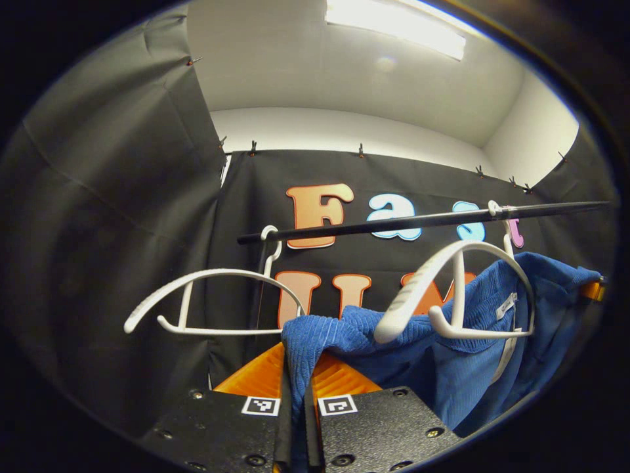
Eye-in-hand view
Q: If I'm looking through this camera, how far away is the spot at pixel 365,281 in cm? Digits only.
A: 67
Q: The spot at pixel 150,267 to the spot at pixel 332,159, how far in cm? Digits only.
A: 91
Q: In three-dimensional space, how far apart are the spot at pixel 365,281 and the spot at pixel 128,158 in cm? Digits only.
A: 81
Q: In terms of distance from the camera, does the spot at pixel 150,267 exceed the spot at pixel 331,251? (Y/N)
A: N
Q: Report the point-to-point distance between the spot at pixel 333,196 and the spot at pixel 331,251. In cm, please. Digits only.
A: 28
Q: Which has the larger distance to the camera, the spot at pixel 332,159 or the spot at pixel 445,236?
A: spot at pixel 332,159
Q: For the spot at pixel 333,196 and the spot at pixel 128,158, which is farther from the camera?
A: spot at pixel 333,196
